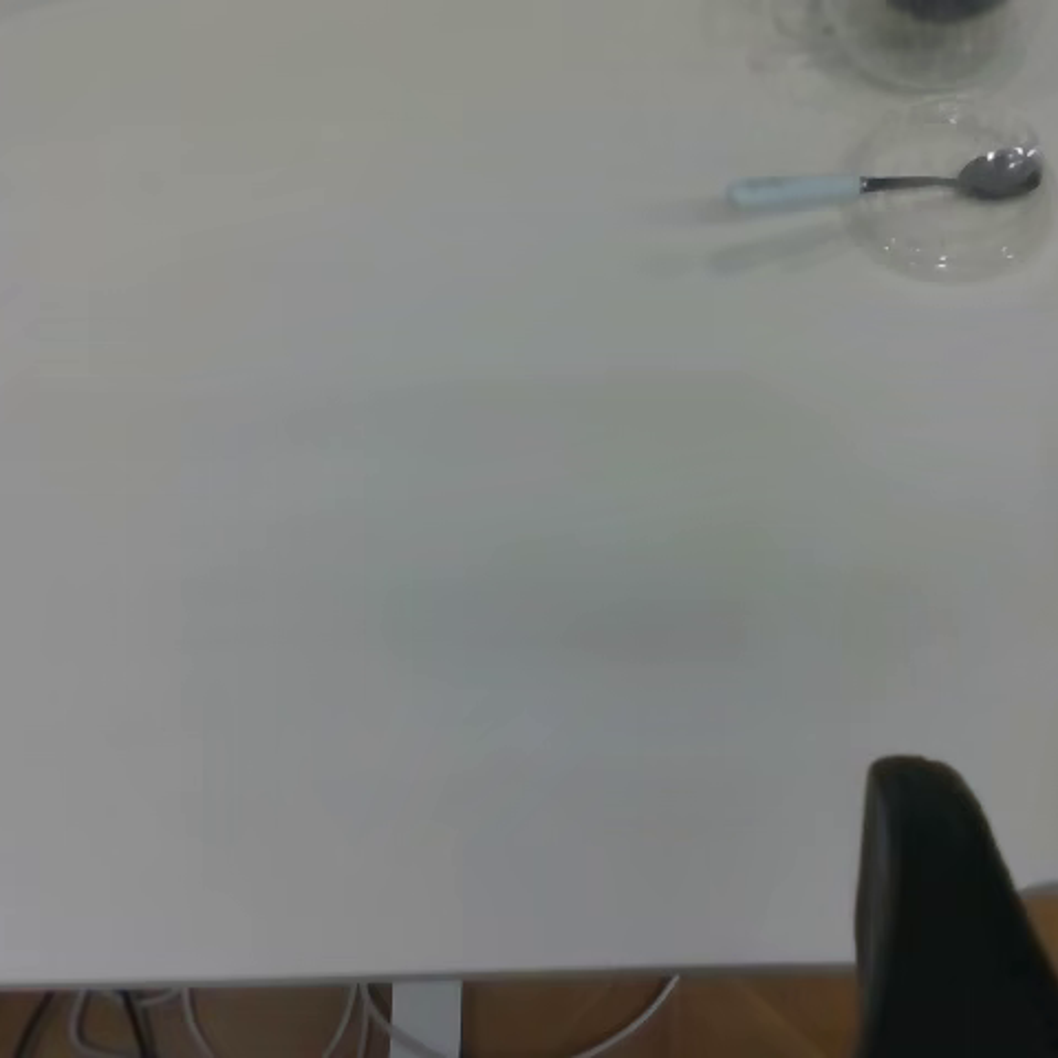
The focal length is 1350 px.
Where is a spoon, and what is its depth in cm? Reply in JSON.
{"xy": [1003, 175], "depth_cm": 57.8}
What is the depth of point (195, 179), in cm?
58.8
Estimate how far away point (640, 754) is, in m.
0.473
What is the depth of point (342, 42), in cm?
62.1
